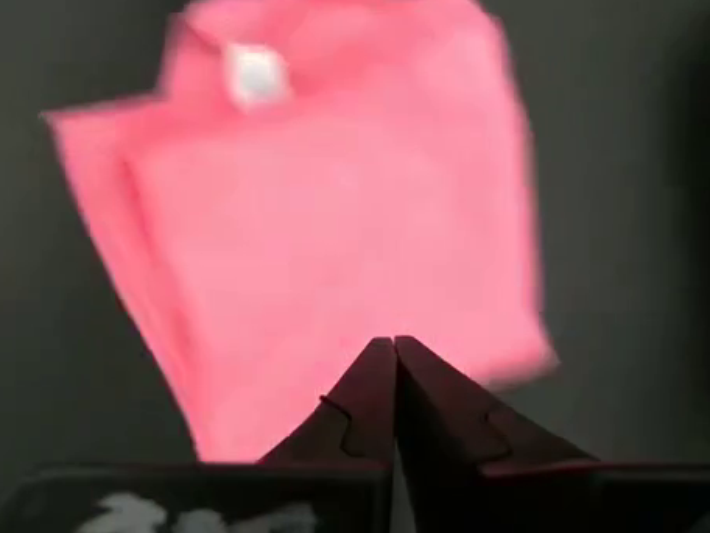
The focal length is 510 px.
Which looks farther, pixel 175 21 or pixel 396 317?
pixel 175 21

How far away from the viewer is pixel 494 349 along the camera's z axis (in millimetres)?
183

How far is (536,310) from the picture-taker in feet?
0.65

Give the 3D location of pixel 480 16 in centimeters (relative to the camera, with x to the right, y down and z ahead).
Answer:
(5.3, -10.6, 21.5)

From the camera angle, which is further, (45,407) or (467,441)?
(45,407)

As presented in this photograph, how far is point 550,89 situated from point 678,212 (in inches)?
2.85

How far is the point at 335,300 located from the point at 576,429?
102 millimetres

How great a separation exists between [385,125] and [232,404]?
120 millimetres

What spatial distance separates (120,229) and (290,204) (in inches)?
2.61

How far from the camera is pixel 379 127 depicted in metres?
0.20

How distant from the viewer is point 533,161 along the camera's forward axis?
211 millimetres

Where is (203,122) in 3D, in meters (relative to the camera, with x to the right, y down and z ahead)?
(-0.061, -0.057, 0.201)

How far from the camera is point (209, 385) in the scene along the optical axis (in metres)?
0.18

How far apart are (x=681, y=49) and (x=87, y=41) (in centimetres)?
26.3

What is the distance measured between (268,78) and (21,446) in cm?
17.5

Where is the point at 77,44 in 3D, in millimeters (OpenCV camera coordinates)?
(-127, -101, 227)

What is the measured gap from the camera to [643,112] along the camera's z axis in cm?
21.5

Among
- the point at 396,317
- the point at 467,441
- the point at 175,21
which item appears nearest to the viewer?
the point at 467,441

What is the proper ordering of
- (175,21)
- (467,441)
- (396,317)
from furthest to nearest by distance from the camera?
(175,21) → (396,317) → (467,441)

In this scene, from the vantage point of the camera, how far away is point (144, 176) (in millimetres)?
190

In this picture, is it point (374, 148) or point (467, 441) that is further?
point (374, 148)

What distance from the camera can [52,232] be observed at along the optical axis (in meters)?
0.21

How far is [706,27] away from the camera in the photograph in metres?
0.22
